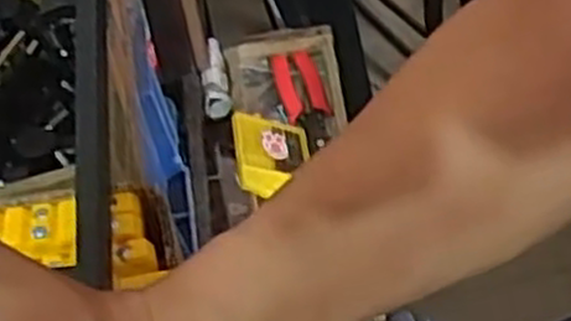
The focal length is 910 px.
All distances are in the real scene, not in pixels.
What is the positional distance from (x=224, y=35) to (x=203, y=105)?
3.173 ft

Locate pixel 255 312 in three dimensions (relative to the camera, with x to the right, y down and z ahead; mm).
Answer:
(-10, 50, 298)

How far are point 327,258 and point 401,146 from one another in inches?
1.89

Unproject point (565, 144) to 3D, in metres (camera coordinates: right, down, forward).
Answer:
(0.103, -0.006, 0.328)

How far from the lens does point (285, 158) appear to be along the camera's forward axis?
38.99 inches

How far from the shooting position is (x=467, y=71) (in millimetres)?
339

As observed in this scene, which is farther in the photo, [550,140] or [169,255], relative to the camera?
[169,255]

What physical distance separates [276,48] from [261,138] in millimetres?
137

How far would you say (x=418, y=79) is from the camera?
13.45 inches

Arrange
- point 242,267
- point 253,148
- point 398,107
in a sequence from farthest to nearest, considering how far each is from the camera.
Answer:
1. point 253,148
2. point 398,107
3. point 242,267

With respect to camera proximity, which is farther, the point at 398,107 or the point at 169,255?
the point at 169,255

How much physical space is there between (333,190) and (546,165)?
81 mm

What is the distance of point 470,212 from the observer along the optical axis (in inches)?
12.74

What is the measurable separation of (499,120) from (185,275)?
0.126m

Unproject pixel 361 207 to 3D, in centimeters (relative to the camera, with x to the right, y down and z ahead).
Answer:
(2.6, 1.6, 31.2)

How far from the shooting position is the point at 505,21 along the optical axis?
1.116ft

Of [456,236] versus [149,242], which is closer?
[456,236]

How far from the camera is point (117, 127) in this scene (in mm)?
697

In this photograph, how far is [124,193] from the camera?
0.580 m

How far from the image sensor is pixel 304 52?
1.073 meters

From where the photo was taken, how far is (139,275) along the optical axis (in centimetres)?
54.8

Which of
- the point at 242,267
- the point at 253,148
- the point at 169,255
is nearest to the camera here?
the point at 242,267

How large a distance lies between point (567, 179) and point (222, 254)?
0.131 metres
